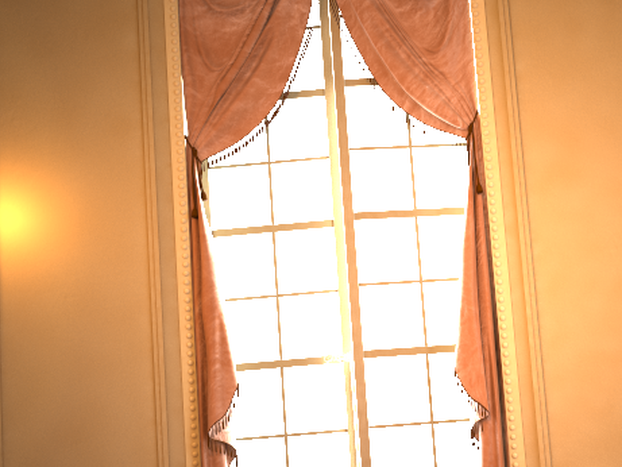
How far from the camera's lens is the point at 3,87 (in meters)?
5.33

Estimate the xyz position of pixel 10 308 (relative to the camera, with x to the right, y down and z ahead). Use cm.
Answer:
(-124, 31, 513)

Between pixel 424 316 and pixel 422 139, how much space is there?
32.1 inches

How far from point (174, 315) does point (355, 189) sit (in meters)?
0.97

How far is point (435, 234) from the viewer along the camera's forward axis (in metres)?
5.37

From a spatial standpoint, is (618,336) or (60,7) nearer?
(618,336)

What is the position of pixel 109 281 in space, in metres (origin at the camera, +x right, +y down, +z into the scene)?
(-0.85, 0.21, 5.24)

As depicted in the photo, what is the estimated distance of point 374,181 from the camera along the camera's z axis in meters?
5.42

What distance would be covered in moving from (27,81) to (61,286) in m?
0.90

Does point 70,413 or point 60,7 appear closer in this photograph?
point 70,413

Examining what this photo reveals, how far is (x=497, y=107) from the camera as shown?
17.1 ft

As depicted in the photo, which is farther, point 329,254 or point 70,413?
point 329,254

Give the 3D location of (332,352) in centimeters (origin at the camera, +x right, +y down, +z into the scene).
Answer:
(10, 54, 538)

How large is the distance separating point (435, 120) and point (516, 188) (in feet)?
1.64

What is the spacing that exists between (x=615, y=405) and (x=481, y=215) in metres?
1.00

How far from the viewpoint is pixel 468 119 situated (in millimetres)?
5259

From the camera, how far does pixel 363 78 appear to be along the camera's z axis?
5.51 metres

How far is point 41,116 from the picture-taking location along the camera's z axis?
17.5 ft

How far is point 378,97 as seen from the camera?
5.50 metres

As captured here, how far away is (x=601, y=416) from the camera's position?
478 cm

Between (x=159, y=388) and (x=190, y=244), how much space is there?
0.64 metres
